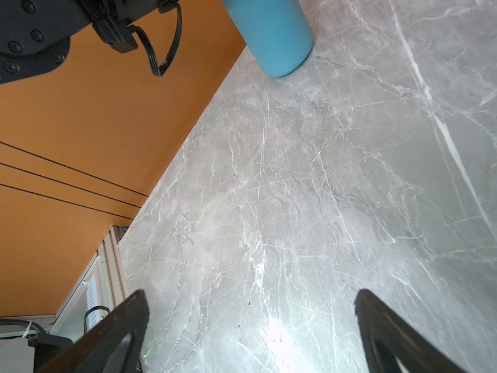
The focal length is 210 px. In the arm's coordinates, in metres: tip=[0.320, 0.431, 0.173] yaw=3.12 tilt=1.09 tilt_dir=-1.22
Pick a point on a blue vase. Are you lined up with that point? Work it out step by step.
Blue vase: pixel (272, 24)
Going straight down, the gripper lands at: (338, 301)
Error right in the picture ≈ -0.002 m
Error up in the picture ≈ 0.320 m
Picture right, in the arm's axes = (cos(yaw), sin(yaw)) = (cos(3.12), sin(3.12)) = (-1.000, 0.022)
Picture up, in the arm's axes = (-sin(yaw), cos(yaw)) = (-0.022, -1.000)
Move = error right × picture right + error up × picture up = -0.002 × (-1.000, 0.022) + 0.320 × (-0.022, -1.000) = (-0.005, -0.320) m
New position = tip + move = (0.320, 0.431) + (-0.005, -0.320) = (0.315, 0.111) m
Length of the move = √((-0.005)² + (-0.320)²) = 0.320 m
Lined up (within 0.02 m)? 0.320 ≥ 0.02, so no
